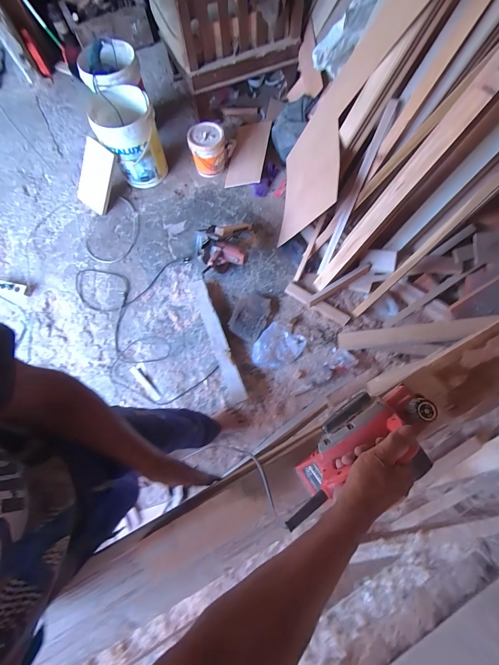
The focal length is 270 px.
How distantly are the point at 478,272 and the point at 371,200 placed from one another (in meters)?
0.554

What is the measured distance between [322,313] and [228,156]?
1134 millimetres

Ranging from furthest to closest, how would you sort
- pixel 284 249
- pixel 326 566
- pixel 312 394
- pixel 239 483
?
pixel 284 249, pixel 312 394, pixel 239 483, pixel 326 566

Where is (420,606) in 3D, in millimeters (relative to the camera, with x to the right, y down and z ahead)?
(530, 850, 848)

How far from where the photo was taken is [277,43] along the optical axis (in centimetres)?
149.5

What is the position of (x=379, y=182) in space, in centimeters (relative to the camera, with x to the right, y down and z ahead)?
(56.0, -64.5, 117.8)

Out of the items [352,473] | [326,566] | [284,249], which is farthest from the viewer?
[284,249]

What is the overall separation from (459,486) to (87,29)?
2.913 metres

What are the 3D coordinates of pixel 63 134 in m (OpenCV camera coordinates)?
(-1.181, -1.259, 1.742)

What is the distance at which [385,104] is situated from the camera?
3.516ft

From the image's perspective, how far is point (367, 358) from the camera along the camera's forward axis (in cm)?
125.6

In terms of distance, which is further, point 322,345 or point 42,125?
point 42,125

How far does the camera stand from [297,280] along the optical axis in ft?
4.649

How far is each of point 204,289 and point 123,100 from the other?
1.010m

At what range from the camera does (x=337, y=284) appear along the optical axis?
4.350 feet

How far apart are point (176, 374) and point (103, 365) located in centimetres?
35.7

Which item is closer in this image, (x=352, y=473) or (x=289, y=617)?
(x=289, y=617)

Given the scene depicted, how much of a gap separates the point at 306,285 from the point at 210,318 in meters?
0.512

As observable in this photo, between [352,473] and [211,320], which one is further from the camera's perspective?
[211,320]

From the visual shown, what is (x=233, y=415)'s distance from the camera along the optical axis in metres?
1.224

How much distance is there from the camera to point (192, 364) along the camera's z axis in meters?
1.290

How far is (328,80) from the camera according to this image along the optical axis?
1422mm

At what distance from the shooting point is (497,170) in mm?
971
